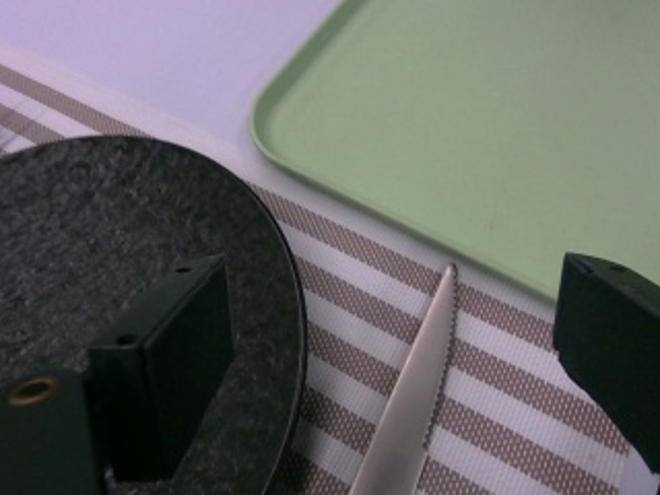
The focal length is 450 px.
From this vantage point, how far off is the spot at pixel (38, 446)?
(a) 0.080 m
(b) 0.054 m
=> (b) 0.054 m
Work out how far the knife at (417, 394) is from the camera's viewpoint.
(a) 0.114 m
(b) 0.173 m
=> (b) 0.173 m
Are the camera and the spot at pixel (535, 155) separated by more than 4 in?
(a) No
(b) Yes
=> (b) Yes
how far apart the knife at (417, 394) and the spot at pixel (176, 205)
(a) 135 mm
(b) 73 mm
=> (a) 135 mm
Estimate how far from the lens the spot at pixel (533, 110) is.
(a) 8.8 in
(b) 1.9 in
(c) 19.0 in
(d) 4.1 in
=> (a) 8.8 in
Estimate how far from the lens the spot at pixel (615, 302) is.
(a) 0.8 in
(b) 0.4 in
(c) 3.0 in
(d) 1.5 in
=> (c) 3.0 in
